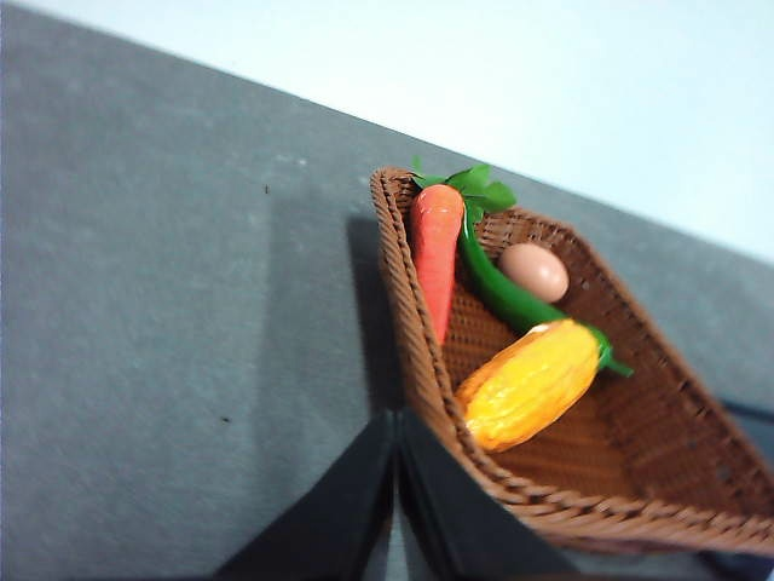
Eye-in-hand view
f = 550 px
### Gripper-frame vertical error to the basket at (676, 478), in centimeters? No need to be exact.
Down by 13 centimeters.

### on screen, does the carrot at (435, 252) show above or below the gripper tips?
Above.

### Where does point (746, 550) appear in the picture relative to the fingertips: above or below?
Below.

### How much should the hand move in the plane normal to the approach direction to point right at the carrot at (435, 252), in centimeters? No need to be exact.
Right by 3 centimeters, then down by 3 centimeters.

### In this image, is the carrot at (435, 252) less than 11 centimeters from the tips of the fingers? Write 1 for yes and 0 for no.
0

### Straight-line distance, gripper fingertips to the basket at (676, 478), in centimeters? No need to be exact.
25 centimeters.

